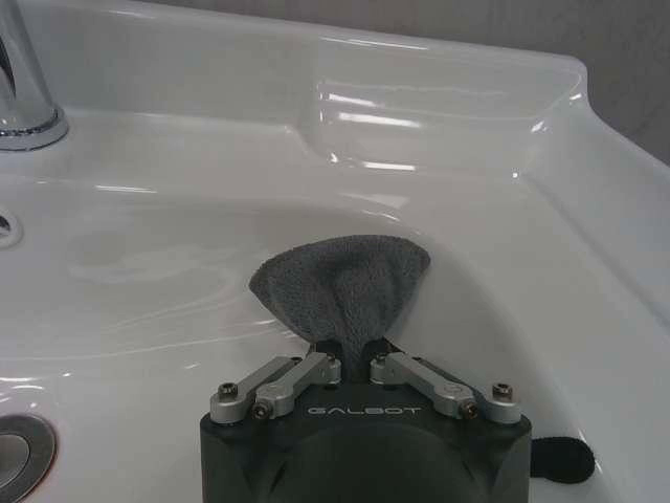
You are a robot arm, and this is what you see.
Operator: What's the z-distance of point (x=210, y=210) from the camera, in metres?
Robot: 0.253 metres
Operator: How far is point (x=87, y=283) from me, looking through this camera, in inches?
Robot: 10.2 inches
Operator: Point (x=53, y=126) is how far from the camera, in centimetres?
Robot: 26.5 centimetres
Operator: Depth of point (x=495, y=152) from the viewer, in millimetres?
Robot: 315 millimetres
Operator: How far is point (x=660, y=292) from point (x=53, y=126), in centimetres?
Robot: 37.3 centimetres
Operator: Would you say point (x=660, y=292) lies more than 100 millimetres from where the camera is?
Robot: yes
